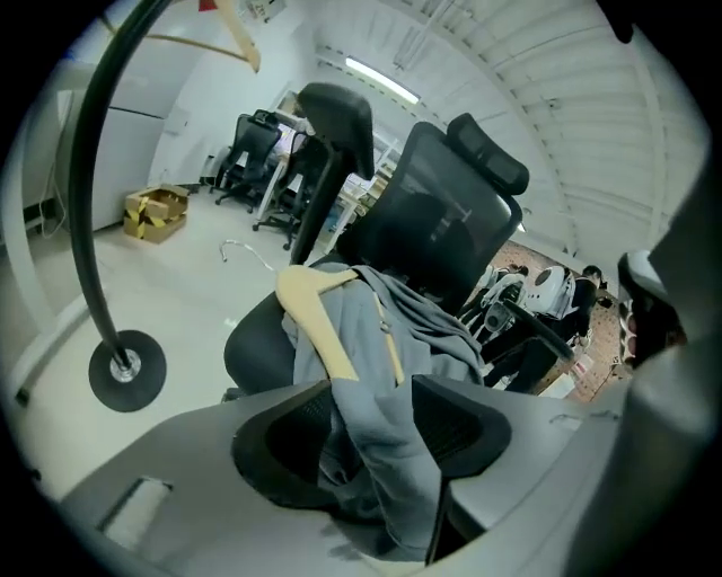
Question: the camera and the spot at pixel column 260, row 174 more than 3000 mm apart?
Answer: No

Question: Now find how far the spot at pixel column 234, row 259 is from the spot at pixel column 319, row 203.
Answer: My estimate is 1158 mm.

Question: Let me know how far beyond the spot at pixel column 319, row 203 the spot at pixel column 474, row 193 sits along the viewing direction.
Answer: About 203 mm.

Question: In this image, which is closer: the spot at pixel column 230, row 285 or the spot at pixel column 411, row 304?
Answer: That would be the spot at pixel column 411, row 304.

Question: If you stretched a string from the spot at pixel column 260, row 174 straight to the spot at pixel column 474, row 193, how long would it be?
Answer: It's about 2066 mm.

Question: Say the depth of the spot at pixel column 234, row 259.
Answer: It's roughly 1033 mm from the lens.

